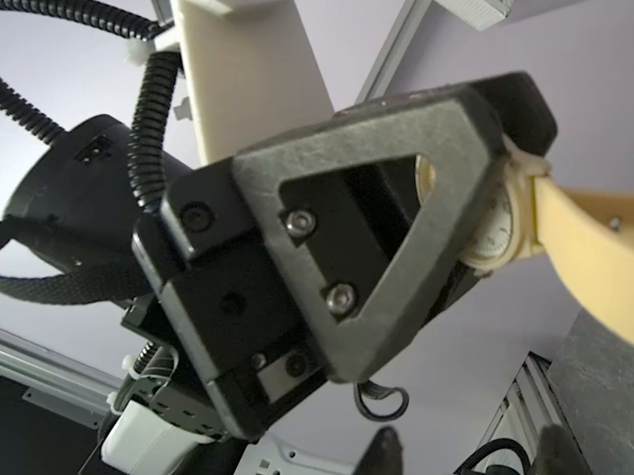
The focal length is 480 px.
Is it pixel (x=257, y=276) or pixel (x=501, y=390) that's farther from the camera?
pixel (x=501, y=390)
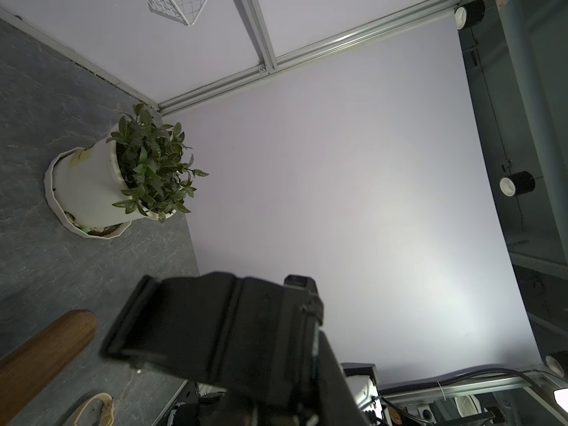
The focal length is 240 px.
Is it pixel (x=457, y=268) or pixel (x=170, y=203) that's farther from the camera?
pixel (x=457, y=268)
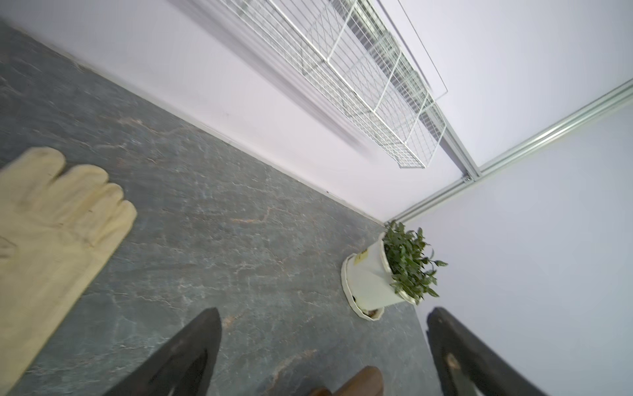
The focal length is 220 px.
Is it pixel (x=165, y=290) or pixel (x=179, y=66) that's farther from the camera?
pixel (x=179, y=66)
